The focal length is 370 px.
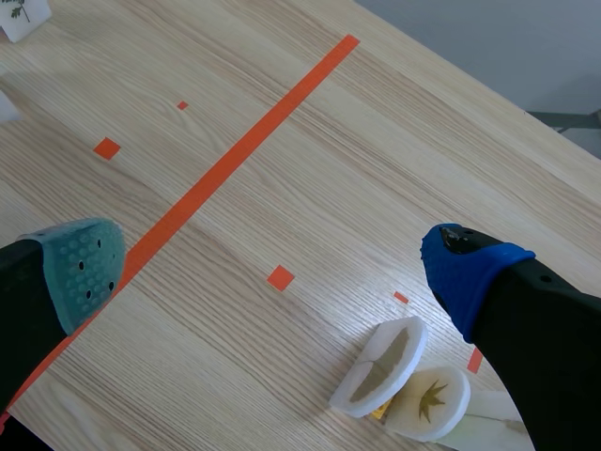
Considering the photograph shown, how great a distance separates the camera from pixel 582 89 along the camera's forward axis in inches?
52.52

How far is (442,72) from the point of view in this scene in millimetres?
499

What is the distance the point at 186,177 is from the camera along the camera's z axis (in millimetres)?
369

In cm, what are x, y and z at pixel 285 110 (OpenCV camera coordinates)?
(-2.5, -13.0, 42.4)

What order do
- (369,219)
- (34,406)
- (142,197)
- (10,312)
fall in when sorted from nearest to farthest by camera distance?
(10,312), (34,406), (142,197), (369,219)

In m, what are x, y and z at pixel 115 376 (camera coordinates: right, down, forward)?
(-0.154, 0.123, 0.293)

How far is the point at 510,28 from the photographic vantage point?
43.24 inches

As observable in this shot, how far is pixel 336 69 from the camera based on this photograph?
46.3cm

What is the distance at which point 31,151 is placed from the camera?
34.8cm

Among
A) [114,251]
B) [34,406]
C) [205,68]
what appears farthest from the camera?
[205,68]

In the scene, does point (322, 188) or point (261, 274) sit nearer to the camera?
point (261, 274)

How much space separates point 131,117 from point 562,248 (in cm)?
50.7

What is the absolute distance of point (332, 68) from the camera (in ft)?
1.516

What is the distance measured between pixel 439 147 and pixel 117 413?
427 mm

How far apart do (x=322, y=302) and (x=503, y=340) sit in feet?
0.886

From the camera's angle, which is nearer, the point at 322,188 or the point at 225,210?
the point at 225,210

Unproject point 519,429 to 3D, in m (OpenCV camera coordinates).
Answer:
(0.142, 0.137, 0.241)

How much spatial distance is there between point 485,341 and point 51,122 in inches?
16.77

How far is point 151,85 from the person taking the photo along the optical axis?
0.402m

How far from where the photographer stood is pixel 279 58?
0.451 m

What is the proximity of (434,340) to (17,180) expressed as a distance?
0.422 metres

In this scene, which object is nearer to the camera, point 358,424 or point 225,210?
point 358,424

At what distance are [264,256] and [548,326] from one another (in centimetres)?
29.6
